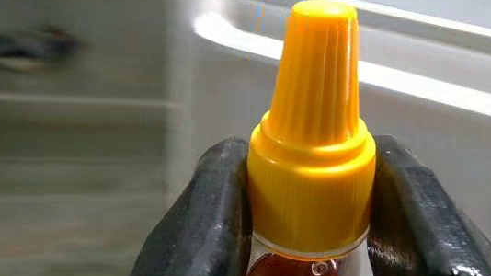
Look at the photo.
(1) width of the yellow cap, in cm? Round it. Digits only.
Solution: 2
(2) So how far away from us is the yellow cap in this picture, in cm? Round it. Digits only.
Solution: 7
(3) What does the yellow cap measure lengthwise, in cm? Round it. Digits only.
Solution: 5
